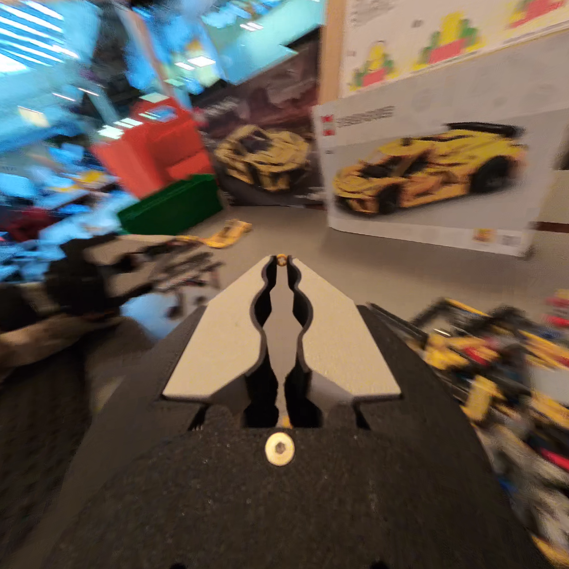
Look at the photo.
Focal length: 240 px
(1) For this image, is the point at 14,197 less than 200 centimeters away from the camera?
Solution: Nope
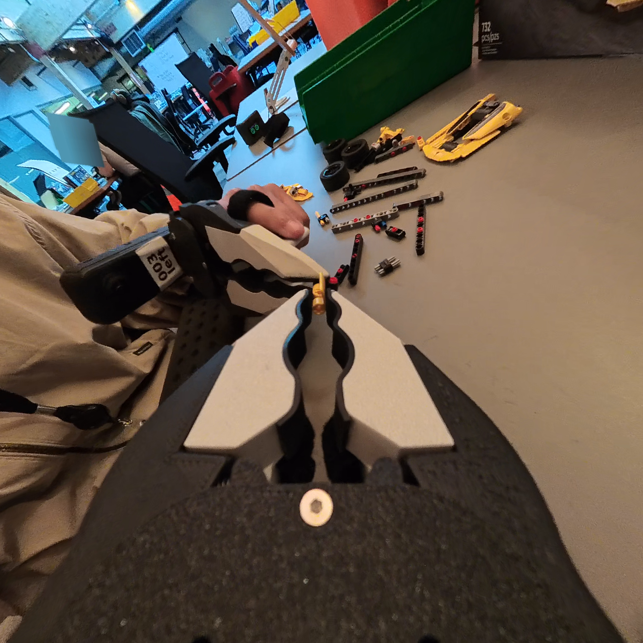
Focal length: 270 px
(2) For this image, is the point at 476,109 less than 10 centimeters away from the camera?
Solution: Nope
